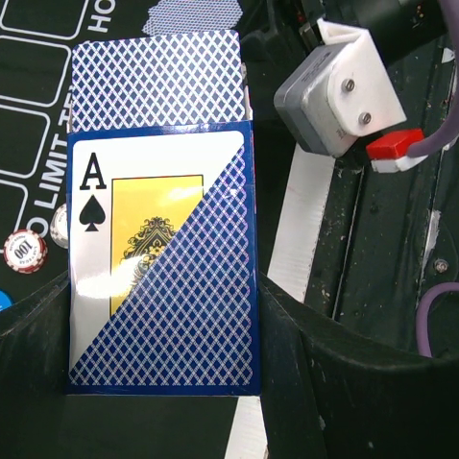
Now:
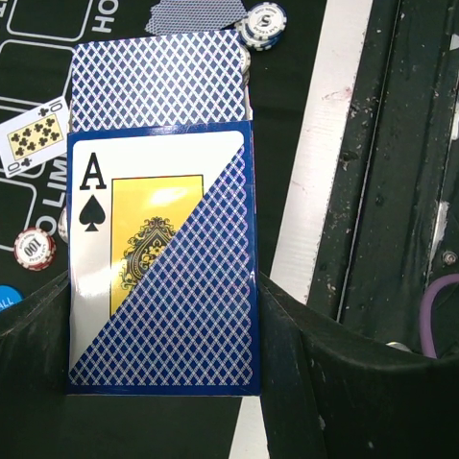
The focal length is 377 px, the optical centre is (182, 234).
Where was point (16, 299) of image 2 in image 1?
[5, 302]
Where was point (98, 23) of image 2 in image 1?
[94, 22]
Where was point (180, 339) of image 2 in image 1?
moved
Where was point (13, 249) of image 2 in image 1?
[3, 251]
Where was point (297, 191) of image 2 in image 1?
[293, 197]
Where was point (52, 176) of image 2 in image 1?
[44, 176]
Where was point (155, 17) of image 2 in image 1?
[152, 19]
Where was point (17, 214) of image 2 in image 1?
[7, 215]
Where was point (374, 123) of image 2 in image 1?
hidden
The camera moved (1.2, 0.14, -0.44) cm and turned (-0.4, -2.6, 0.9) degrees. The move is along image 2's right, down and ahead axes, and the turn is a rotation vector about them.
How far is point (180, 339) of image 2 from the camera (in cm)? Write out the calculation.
Match in image 1: it moved, so can't triangulate
Depth by eye ≈ 12.1 cm
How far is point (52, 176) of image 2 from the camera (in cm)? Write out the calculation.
Match in image 1: (44, 176)
Lens distortion: small
With the camera's turn undone = (44, 176) rotated by (0.4, 2.6, -0.9) degrees = (62, 176)
Disparity in x = 62 − 52 = 10 px
Pixels from centre = 62 − 182 = -120 px
Depth = (focal length × move right − pixels from centre × move ahead) / disparity = (377 × 1.2 − (-120) × (-0.44)) / 10 = (452.4 − 52.8) / 10 = 399.6 / 10 = 40.0 cm
